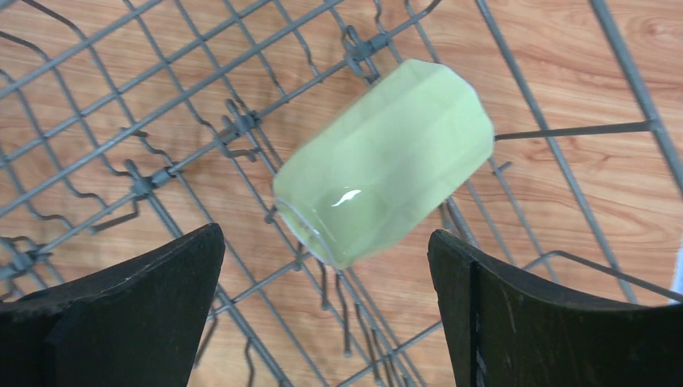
I'm wondering whether the mug at pixel (370, 175) is less wide than 0.04 m. Reply YES or NO. Answer: NO.
Quick question, how long is the mug at pixel (370, 175) in m? A rough figure will do. Answer: About 0.13 m.
Give me the depth of the mug at pixel (370, 175). (Unit: m) A rough figure will do. Answer: About 0.19 m.
